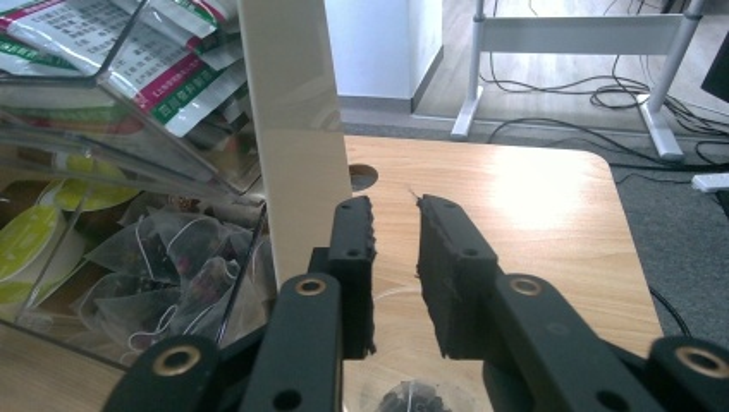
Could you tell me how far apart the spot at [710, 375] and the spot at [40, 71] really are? A string stretched from the spot at [710, 375] to the spot at [40, 71] would measure 0.201 m.
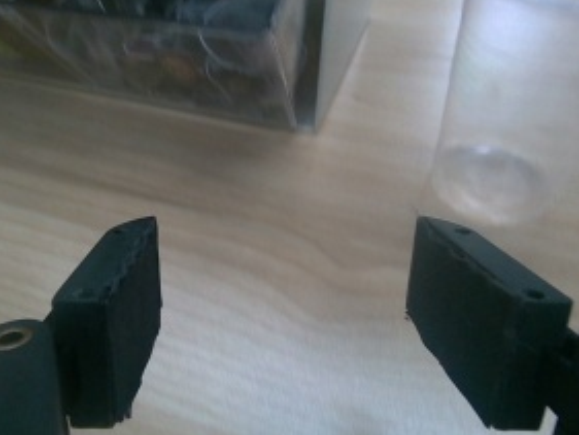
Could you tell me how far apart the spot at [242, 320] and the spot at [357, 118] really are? A string stretched from the spot at [242, 320] to the spot at [357, 118] would measure 0.127 m.
